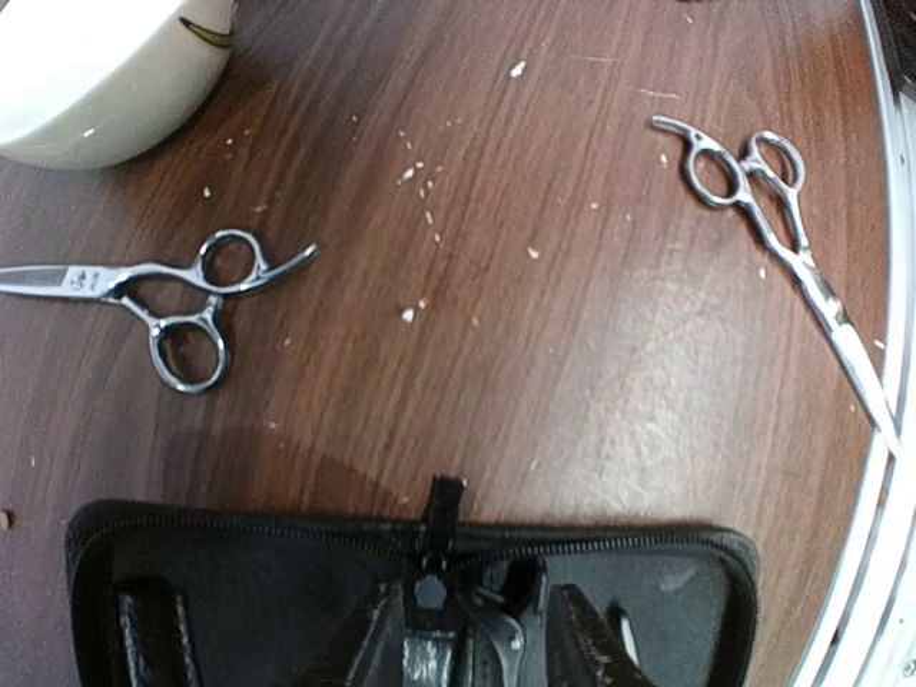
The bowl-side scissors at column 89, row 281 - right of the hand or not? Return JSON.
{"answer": false}
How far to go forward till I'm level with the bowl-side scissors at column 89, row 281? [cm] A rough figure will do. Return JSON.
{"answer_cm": 7}
